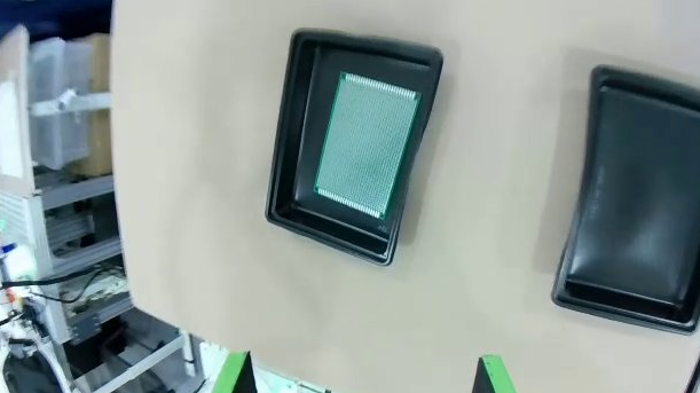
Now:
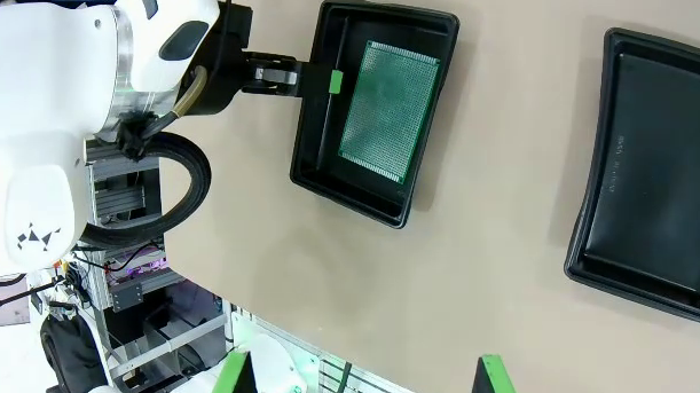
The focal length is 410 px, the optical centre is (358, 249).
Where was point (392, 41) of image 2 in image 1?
[367, 74]
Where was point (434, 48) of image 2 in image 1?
[413, 81]
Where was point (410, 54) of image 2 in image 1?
[388, 87]
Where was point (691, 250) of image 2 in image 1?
[668, 268]
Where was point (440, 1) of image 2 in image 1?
[421, 34]
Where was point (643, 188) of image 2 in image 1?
[623, 215]
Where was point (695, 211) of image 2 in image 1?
[672, 233]
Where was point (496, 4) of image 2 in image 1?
[477, 35]
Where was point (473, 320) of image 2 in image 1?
[462, 346]
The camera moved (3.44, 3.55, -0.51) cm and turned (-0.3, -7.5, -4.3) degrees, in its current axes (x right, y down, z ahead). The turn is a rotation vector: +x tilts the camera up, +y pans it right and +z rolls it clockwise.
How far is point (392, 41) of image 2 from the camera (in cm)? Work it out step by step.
Match in image 1: (367, 74)
Lens distortion: too large to triangulate
Depth by eye ~ 34.4 cm
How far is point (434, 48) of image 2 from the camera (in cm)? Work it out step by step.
Match in image 1: (413, 81)
Lens distortion: too large to triangulate
Depth by eye ~ 32.5 cm
